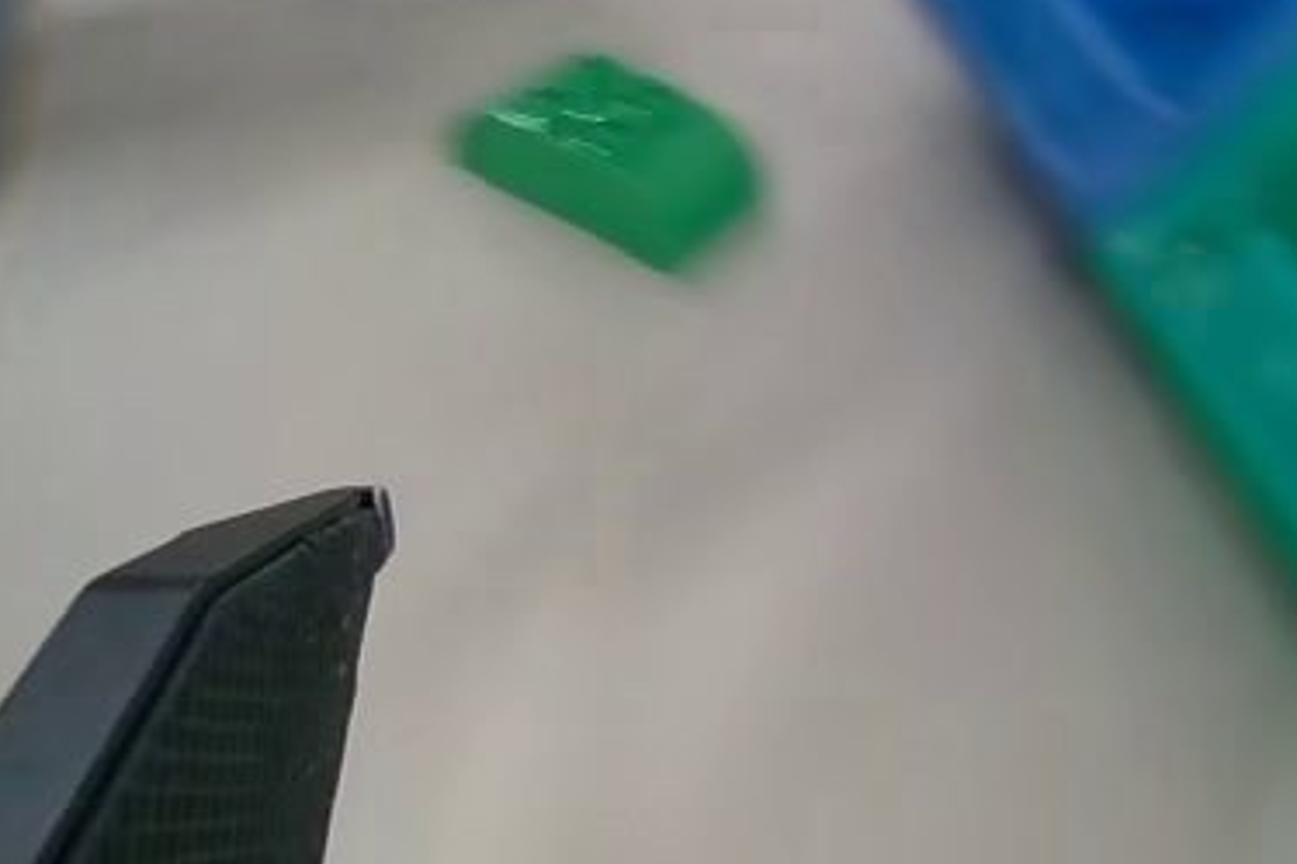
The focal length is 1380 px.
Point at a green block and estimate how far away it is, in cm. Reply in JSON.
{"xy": [598, 144], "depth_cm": 26.7}
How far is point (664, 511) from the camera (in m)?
0.225
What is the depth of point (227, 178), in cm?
27.5
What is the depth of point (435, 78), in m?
0.308
